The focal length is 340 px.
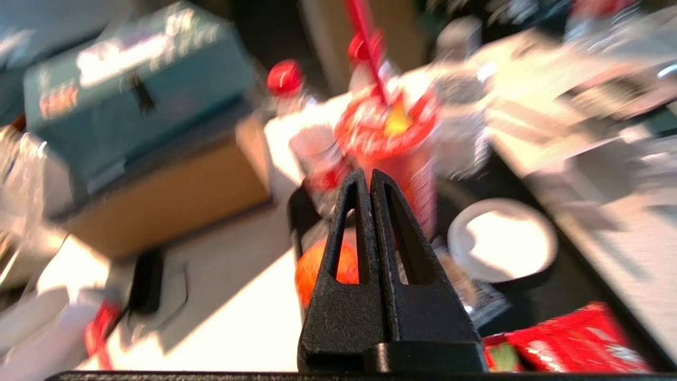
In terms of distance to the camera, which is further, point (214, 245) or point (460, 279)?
point (214, 245)

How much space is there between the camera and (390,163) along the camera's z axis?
30.7 cm

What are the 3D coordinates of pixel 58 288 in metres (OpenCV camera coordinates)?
(-0.415, 0.142, 0.496)

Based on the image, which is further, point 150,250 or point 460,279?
point 150,250

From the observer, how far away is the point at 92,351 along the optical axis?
456 mm

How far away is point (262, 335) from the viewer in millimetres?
433

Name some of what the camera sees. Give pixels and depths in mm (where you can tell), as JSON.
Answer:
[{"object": "white dish", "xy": [502, 241]}, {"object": "red cup", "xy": [391, 143], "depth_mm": 304}, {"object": "teal box", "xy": [137, 90]}]

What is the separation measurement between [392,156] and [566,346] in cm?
24.4

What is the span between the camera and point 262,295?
1.554ft

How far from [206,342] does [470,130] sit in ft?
1.493

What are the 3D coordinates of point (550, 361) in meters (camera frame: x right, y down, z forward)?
(0.196, 0.158, 0.314)

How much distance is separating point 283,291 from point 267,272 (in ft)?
0.146

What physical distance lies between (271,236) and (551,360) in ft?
1.300

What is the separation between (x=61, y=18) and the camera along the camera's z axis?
1.697 metres

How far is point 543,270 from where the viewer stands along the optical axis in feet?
1.296

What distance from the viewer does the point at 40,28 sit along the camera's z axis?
66.65 inches

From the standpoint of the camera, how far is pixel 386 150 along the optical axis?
30.4cm
